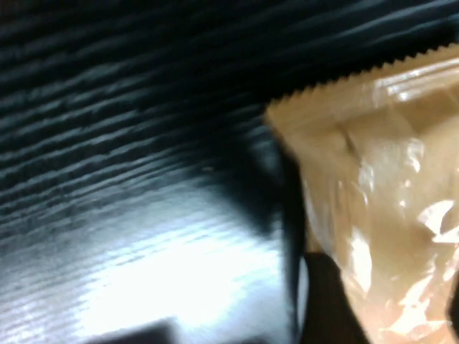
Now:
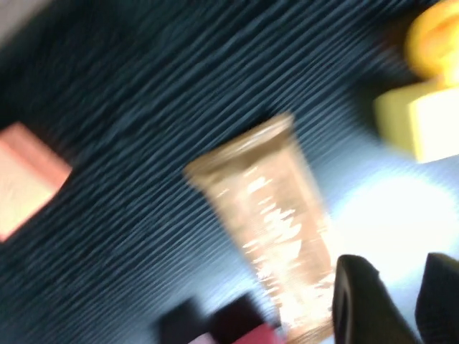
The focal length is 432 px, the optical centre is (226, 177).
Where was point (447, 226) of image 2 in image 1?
out of view
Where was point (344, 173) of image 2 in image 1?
out of view
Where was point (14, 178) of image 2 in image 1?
out of view
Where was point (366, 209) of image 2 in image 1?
out of view
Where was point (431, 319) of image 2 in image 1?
on the gripper
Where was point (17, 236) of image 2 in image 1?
out of view
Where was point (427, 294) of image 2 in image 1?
on the gripper
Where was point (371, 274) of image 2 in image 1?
on the gripper
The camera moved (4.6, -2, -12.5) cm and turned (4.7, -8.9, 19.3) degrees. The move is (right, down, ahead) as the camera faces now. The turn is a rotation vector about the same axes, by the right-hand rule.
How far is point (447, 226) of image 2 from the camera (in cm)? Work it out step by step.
Match in image 1: out of view, so can't triangulate
Estimated depth ≈ 29.1 cm
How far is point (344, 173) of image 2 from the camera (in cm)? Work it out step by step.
Match in image 1: out of view, so can't triangulate
Estimated depth ≈ 27.3 cm
